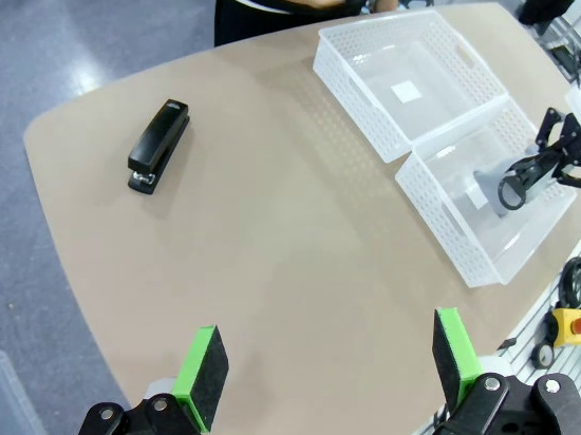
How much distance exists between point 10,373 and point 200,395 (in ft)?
4.581

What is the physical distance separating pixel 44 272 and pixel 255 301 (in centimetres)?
114.7

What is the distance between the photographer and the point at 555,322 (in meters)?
0.654

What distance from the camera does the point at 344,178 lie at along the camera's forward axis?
0.509 m

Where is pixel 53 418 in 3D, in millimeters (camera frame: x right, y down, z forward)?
(-803, 680, 991)

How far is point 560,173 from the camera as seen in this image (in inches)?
17.15

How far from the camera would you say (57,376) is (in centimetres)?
105.8

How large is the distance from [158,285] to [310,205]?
0.684ft

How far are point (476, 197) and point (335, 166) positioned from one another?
0.794 feet

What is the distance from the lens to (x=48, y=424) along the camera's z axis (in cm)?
97.5

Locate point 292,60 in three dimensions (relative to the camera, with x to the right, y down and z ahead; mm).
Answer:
(3, -247, 569)

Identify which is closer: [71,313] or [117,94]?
[117,94]

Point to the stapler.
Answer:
(158, 145)

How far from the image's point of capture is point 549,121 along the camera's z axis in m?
0.429

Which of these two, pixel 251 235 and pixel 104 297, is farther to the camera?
pixel 251 235

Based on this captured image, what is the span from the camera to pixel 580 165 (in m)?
0.402

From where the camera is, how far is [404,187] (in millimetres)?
519
